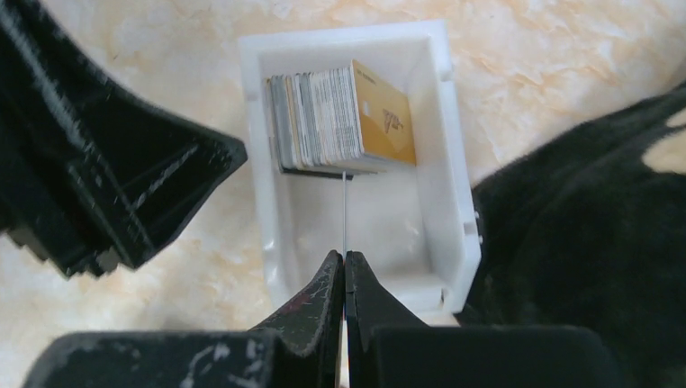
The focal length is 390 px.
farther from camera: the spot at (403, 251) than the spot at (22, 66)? yes
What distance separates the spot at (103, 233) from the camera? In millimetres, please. 142 millimetres
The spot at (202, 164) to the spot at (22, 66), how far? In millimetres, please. 79 millimetres
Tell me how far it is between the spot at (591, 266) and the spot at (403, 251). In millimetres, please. 124 millimetres
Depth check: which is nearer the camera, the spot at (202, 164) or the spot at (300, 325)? the spot at (300, 325)
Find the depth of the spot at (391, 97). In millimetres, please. 255 millimetres
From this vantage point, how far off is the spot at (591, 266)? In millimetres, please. 205 millimetres
